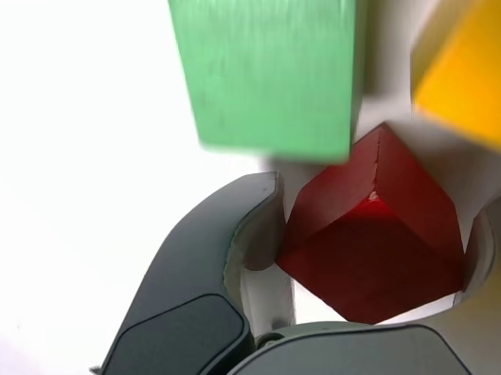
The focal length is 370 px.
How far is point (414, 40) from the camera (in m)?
0.107
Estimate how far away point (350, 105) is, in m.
0.084
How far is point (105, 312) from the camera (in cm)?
26.0
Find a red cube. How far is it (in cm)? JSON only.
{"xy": [373, 243], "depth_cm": 9.9}
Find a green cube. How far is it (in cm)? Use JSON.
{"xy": [272, 51], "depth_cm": 8.0}
